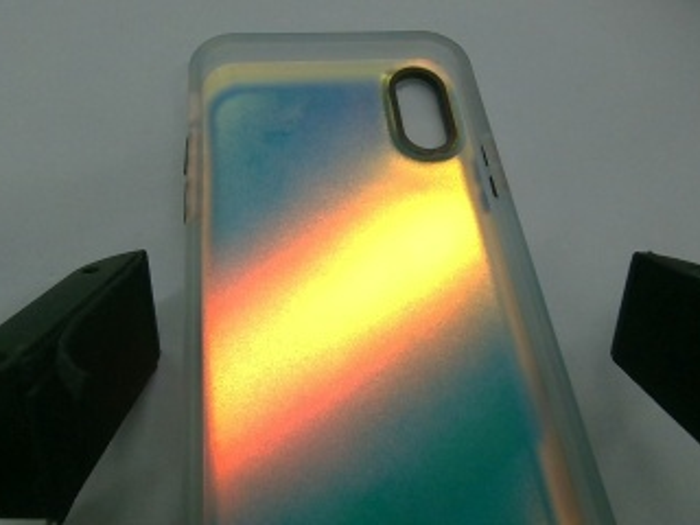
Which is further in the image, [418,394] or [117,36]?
[117,36]

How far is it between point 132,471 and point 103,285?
38 mm

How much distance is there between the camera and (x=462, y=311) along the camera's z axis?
10.9cm

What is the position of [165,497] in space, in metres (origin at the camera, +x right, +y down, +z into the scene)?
(-0.034, 0.043, 0.085)

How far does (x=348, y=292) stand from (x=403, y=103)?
61 mm

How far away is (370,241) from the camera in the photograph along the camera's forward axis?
0.11 metres

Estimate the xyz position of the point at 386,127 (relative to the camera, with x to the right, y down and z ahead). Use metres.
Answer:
(0.010, -0.037, 0.130)

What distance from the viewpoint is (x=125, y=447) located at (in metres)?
0.09

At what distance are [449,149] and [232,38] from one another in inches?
2.83

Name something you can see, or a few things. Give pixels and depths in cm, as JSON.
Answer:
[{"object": "phone case", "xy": [353, 305], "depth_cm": 10.6}]

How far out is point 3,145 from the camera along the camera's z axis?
0.11 meters

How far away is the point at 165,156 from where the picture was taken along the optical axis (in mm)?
117

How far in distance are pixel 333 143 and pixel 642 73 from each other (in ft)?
0.35

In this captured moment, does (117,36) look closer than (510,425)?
No

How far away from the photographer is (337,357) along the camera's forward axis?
100 mm

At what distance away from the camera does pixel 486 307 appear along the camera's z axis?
110 mm

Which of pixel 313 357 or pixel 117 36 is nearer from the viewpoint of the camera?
pixel 313 357

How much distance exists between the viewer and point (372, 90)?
136 mm
